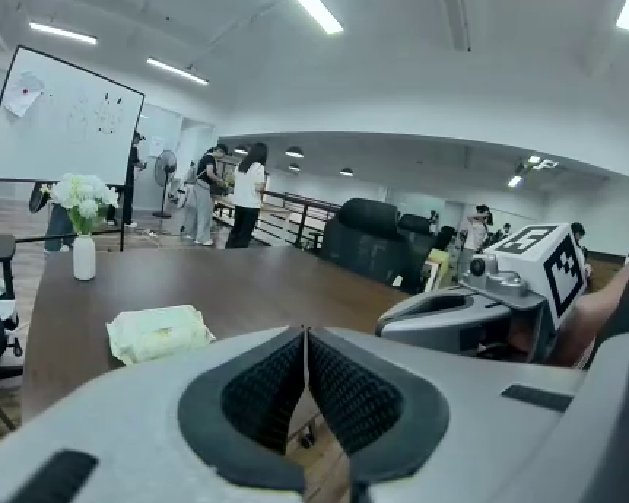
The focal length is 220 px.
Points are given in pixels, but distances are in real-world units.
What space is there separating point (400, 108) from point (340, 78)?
3.806 ft

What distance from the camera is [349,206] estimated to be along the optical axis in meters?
1.221

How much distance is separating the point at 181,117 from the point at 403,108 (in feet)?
15.868

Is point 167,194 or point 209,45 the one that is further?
point 167,194

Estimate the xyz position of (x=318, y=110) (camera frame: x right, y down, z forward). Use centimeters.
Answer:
(9.1, -229.3, 312.2)

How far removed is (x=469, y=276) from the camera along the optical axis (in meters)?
0.201

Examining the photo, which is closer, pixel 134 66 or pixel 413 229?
pixel 413 229

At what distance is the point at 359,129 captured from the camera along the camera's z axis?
2.814 meters

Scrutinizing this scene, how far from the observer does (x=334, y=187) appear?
458.1 cm

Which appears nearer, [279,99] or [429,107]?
[429,107]

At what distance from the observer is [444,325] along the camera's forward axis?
14.9 cm

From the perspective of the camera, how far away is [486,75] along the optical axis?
5.792ft

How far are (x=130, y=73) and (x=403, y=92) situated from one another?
16.778 ft

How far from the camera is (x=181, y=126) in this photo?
4.182m

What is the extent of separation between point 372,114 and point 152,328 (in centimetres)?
329.9

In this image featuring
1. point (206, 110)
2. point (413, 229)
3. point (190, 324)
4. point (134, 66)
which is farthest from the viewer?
point (206, 110)

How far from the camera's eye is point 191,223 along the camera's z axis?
352.0 centimetres

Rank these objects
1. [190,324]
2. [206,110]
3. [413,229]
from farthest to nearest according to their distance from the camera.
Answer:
[206,110] → [413,229] → [190,324]

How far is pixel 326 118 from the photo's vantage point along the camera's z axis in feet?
10.105

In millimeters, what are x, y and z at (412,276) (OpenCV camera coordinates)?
(982, 266, 2152)

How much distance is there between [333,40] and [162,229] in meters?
4.401

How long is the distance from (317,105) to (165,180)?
11.944 ft

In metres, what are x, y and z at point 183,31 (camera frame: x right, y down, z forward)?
(-2.362, -3.876, 2.358)
